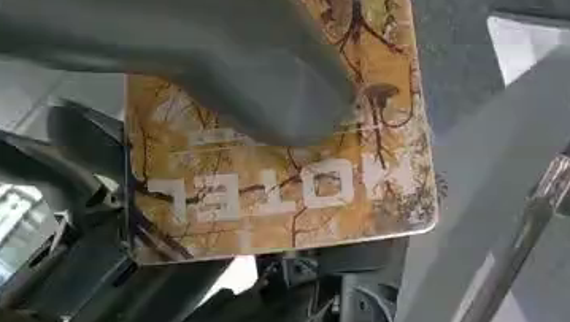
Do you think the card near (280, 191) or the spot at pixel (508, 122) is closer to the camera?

card near (280, 191)

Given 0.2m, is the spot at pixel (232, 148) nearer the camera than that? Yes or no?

yes

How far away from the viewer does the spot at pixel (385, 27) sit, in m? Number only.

0.119

